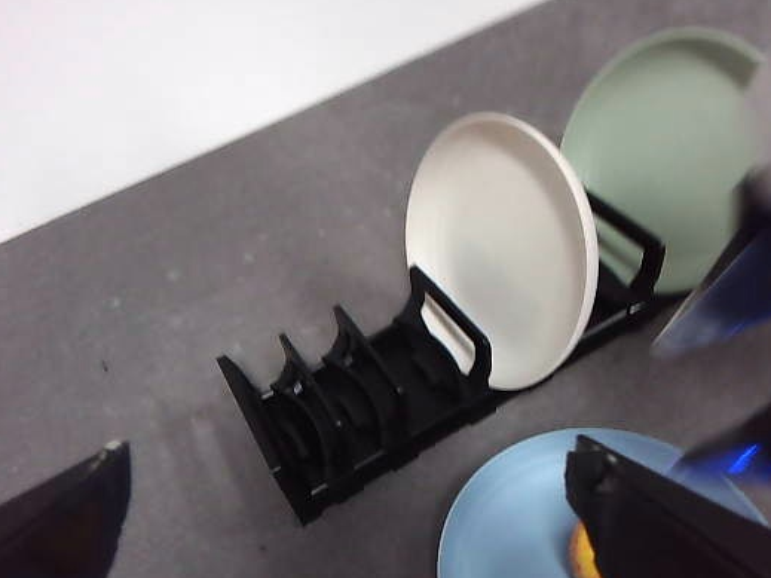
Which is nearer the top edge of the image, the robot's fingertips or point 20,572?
the robot's fingertips
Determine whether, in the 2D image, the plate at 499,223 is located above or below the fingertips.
above
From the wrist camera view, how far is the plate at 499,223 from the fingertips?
approx. 0.394 meters
